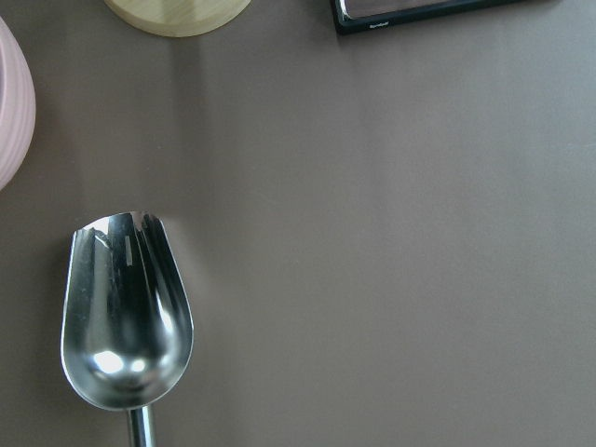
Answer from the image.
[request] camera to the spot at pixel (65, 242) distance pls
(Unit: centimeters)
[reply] approx. 35.3 centimeters
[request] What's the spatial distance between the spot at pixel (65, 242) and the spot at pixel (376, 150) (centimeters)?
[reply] approx. 26.7 centimeters
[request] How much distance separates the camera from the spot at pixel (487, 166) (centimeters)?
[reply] approx. 36.1 centimeters
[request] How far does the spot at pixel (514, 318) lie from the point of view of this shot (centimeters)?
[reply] approx. 35.8 centimeters
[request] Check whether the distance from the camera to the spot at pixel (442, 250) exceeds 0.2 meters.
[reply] yes
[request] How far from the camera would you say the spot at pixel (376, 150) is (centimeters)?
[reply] approx. 35.9 centimeters
